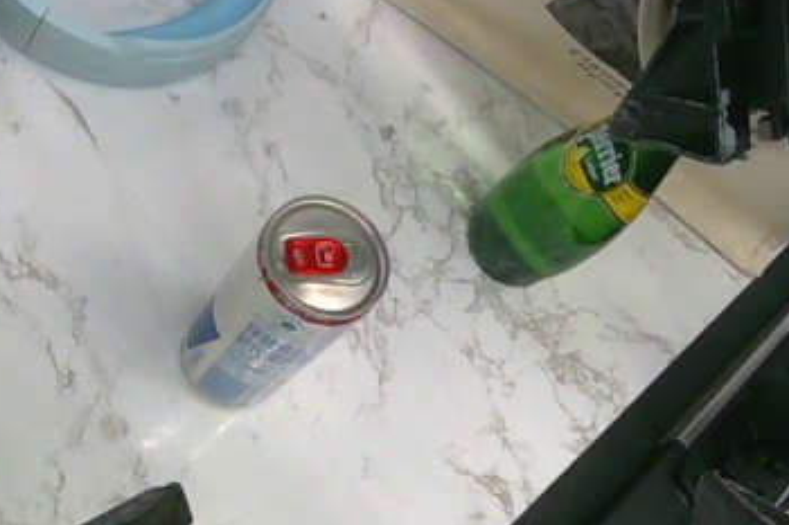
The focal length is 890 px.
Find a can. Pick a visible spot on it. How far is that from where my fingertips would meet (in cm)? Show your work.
Where the fingertips would meet: at (435, 498), depth: about 14.9 cm
Can: at (309, 278), depth: about 33.1 cm
Forward = object depth - fingertip depth = 33.1 - 14.9 = 18.2 cm
Right of the fingertips: about -4.9 cm
Down from the fingertips: about -6.0 cm
Distance = sqrt(forward^2 + right^2 + down^2) = sqrt(18.2^2 + (-4.9)^2 + (-6.0)^2) = 19.8 cm
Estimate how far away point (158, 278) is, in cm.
44.1
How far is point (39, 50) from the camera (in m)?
0.427
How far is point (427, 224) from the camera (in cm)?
53.3
